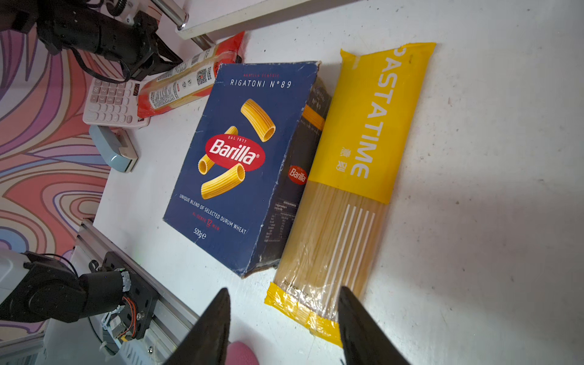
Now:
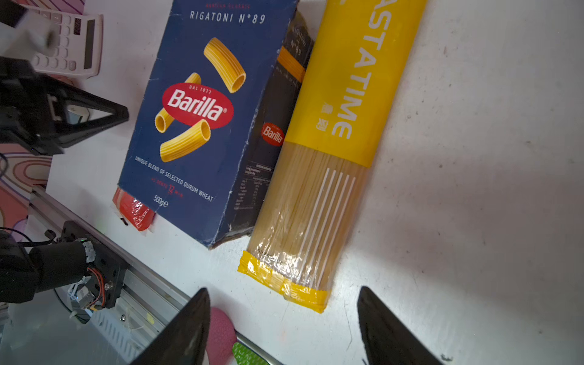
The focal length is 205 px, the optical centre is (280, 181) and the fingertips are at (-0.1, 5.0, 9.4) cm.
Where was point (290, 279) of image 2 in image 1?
[316, 312]
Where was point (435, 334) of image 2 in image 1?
out of view
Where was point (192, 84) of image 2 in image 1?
[230, 135]
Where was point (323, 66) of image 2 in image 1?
[340, 117]
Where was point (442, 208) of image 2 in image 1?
[463, 243]
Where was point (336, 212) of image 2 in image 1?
[358, 246]
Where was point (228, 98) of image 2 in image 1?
[260, 145]
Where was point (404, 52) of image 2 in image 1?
[412, 104]
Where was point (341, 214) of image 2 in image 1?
[363, 248]
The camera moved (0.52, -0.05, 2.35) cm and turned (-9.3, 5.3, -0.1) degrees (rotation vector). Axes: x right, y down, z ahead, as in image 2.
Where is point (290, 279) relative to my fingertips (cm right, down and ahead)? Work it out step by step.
In image 1: (316, 312)
Lens distortion: small, but non-square pixels can throw off triangulation
Depth ~ 17.8 cm
Right of the camera ~ 0.9 cm
Down from the camera ~ 8.0 cm
Offset = (right, down, depth) - fingertips = (0.9, 8.0, 17.8) - (-0.1, 5.0, 9.4) = (1.0, 3.0, 8.4) cm
Would closing now pinch that exact spot? no
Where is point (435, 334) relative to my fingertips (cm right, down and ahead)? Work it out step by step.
In image 1: out of view, so can't triangulate
Depth ~ 15.4 cm
Right of the camera ~ 11.7 cm
Down from the camera ~ 10.8 cm
Offset = (right, down, depth) - fingertips = (11.7, 10.8, 15.4) - (-0.1, 5.0, 9.4) = (11.8, 5.8, 6.0) cm
Would closing now pinch that exact spot? no
